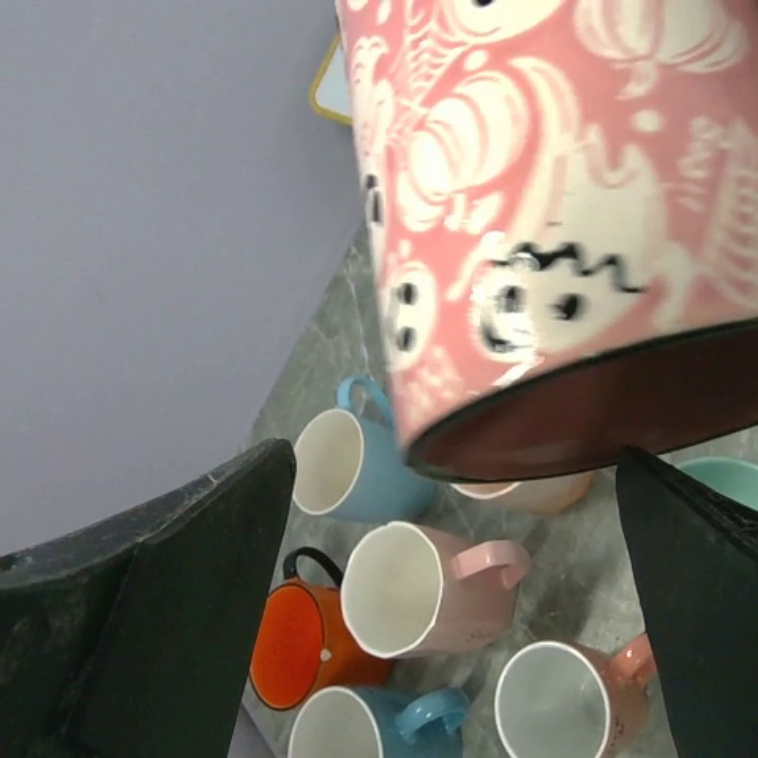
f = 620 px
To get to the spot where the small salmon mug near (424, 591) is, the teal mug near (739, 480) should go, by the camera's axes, 187 mm left, 98 mm down and 105 mm forward.
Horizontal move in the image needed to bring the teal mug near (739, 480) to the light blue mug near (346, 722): left.
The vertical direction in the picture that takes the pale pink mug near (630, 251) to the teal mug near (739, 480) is down.
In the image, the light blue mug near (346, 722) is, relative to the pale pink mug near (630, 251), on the left.
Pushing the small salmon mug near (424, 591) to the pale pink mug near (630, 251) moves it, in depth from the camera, closer
